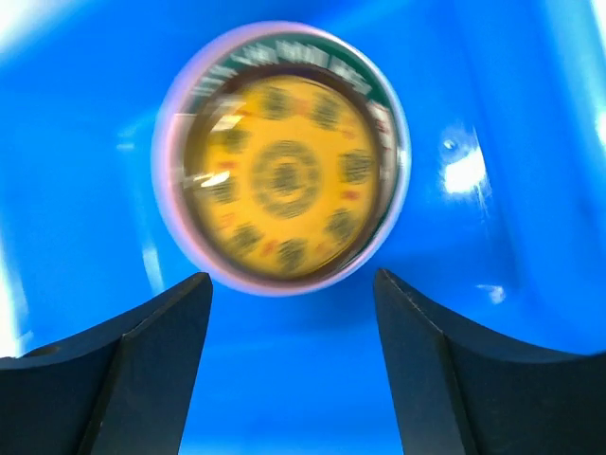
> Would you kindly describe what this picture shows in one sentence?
A blurry view from above shows a round object with a patterned yellow-orange centre resting on a glossy blue surface, with two dark gripper fingers at the bottom.
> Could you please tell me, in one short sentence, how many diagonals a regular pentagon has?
A regular pentagon has five diagonals.
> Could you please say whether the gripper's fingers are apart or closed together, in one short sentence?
The gripper's fingers are apart.
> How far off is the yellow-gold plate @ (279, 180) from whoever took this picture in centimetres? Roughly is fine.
Roughly 28 cm from the viewpoint.
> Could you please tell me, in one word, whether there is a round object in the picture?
Yes
